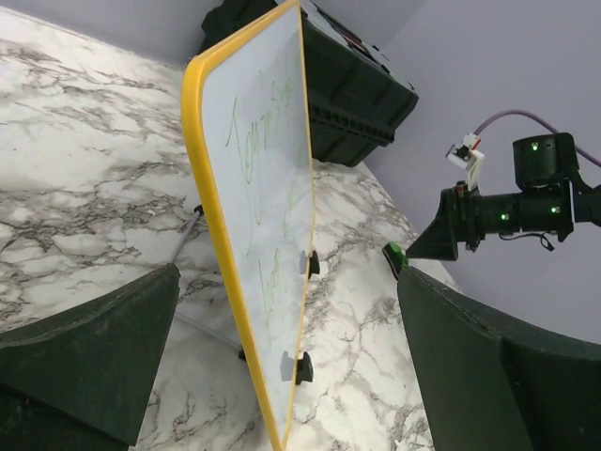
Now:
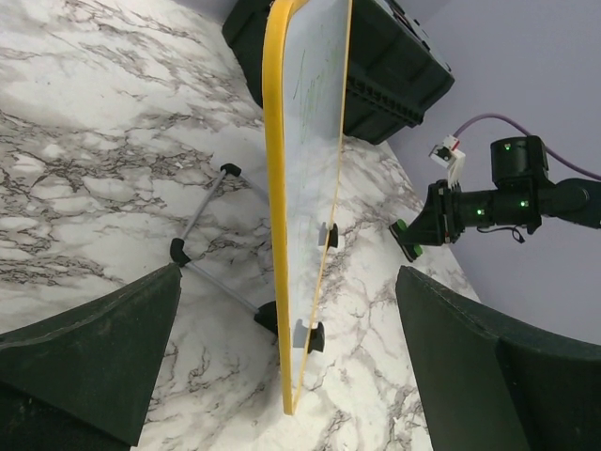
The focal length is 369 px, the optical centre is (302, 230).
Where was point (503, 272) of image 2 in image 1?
[494, 276]
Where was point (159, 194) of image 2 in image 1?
[132, 244]
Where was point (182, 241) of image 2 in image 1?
hidden
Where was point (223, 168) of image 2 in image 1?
[196, 210]
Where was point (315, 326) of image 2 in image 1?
[301, 356]
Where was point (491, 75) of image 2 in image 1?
[453, 88]
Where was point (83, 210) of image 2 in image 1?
[54, 269]
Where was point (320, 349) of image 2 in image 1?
[309, 379]
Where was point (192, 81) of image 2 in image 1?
[160, 129]
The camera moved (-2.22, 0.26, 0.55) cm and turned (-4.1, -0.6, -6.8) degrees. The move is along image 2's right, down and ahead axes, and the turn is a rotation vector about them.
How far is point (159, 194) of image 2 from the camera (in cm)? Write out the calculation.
In image 1: (132, 244)
Lens distortion: small
With the camera's turn undone = (132, 244) rotated by (4.1, 0.6, 6.8) degrees = (137, 198)
Parallax in x = 137 − 159 = -22 px
Pixels from centre = 137 − 302 = -165 px
Depth = (focal length × move right − pixels from centre × move ahead) ÷ parallax = (369 × (-2.22) − (-165) × 0.55) ÷ (-22) = (-819.18 − (-90.75)) ÷ (-22) = -728.43 ÷ (-22) = 33.1 cm
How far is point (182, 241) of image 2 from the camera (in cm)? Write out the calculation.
In image 1: hidden, so can't triangulate
Depth ≈ 32.2 cm
